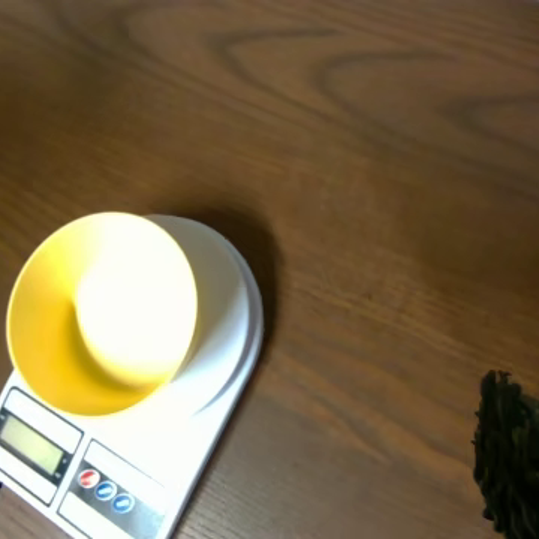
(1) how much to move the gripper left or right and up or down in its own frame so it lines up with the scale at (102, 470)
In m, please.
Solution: left: 0.077 and down: 0.180
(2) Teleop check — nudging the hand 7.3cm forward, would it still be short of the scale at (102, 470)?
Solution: Yes.
